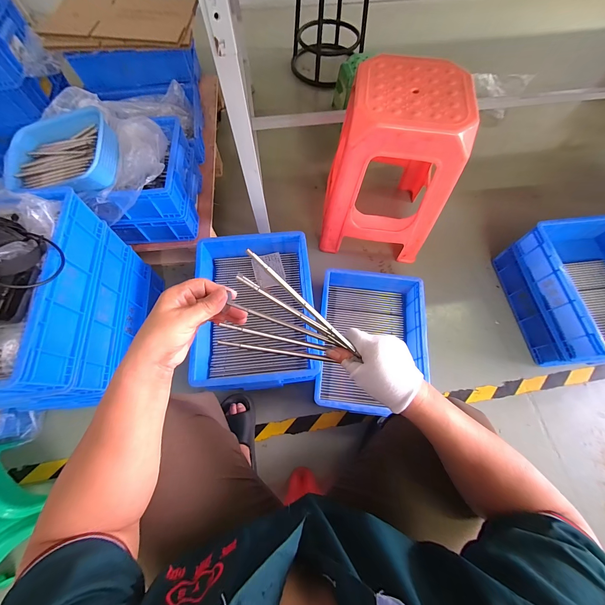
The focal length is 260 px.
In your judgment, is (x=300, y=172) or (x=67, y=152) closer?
(x=67, y=152)

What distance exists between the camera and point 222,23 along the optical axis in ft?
1.317

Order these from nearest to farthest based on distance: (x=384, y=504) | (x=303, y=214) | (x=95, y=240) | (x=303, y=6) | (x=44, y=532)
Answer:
(x=44, y=532), (x=384, y=504), (x=95, y=240), (x=303, y=214), (x=303, y=6)

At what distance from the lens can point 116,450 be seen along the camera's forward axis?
0.903 ft

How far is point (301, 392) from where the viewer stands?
783mm

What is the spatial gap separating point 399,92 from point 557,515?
0.785m

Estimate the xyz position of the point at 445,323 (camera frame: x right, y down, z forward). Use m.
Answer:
(0.482, 0.069, 0.884)

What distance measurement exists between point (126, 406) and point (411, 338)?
0.731 meters

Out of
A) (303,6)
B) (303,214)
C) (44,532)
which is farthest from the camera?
(303,6)

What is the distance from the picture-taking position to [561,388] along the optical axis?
77.6cm

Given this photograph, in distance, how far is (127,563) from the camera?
0.246 metres

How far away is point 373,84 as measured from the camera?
610 mm

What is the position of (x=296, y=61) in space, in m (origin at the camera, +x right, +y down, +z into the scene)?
(-0.032, -1.243, 1.354)

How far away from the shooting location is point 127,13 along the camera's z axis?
908 mm

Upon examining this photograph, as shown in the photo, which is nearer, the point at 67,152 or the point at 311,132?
the point at 67,152

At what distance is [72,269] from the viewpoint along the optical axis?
53.4 cm

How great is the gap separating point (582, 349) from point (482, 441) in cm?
62.4

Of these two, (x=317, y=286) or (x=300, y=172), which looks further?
(x=300, y=172)

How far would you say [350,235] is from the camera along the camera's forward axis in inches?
33.79

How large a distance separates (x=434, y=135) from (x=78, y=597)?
82.4 cm

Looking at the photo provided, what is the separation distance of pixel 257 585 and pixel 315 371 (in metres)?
0.514

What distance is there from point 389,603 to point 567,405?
0.935 meters

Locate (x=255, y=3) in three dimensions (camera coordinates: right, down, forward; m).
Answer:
(-0.211, -1.350, 1.182)
